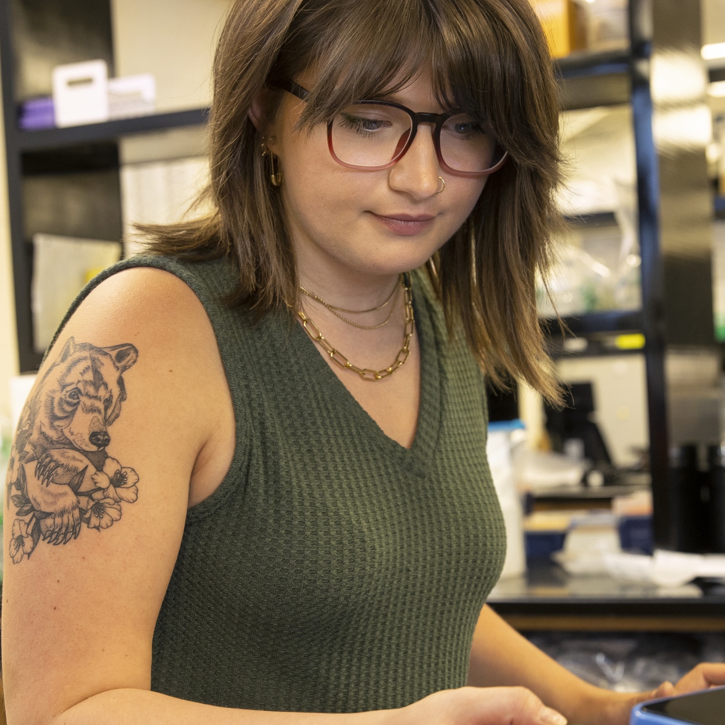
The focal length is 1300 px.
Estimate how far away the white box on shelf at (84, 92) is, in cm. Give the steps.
Opposite edges: (80, 62), (80, 124)
Real size ≈ 15.6 cm
Apparent size = 124 − 62 = 62 px
Distance from the camera = focal length × real size ÷ apparent size = 1300 × 15.6 ÷ 62 = 327.1 cm
